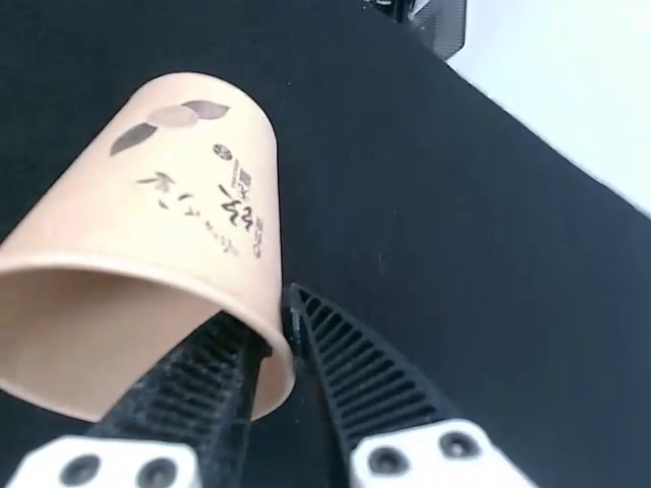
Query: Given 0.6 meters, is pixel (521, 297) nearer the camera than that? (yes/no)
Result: yes
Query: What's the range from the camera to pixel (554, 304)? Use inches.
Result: 11.5 inches
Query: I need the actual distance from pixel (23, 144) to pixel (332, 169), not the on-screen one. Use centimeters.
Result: 13.1 centimeters
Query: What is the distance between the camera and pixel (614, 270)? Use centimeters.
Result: 33.6 centimeters
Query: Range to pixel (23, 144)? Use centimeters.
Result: 16.7 centimeters
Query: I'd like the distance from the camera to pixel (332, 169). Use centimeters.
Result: 23.3 centimeters
